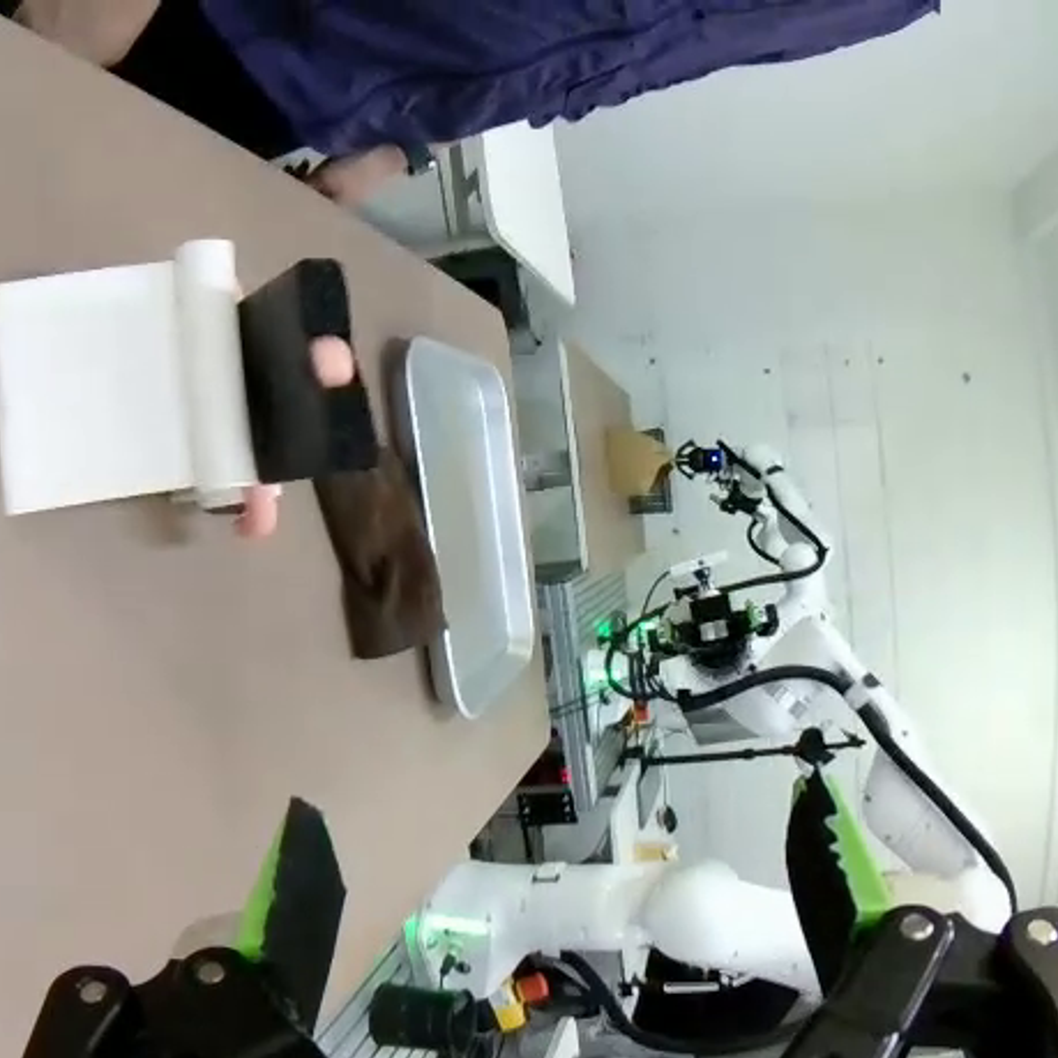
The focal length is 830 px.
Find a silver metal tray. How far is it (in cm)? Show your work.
Position in the image: (452, 409)
Opposite edges: (442, 345), (495, 700)
Apparent span = sqrt((495 - 442)^2 + (700 - 345)^2) = 359 px
Real span ≈ 37.1 cm
Depth = focal length * real span / apparent span = 830 * 37.1 / 359 = 85.8 cm
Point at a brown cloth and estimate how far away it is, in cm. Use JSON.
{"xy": [369, 508], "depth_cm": 61.4}
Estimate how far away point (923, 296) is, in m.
3.58
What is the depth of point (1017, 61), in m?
2.37
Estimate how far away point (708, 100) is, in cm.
297.2
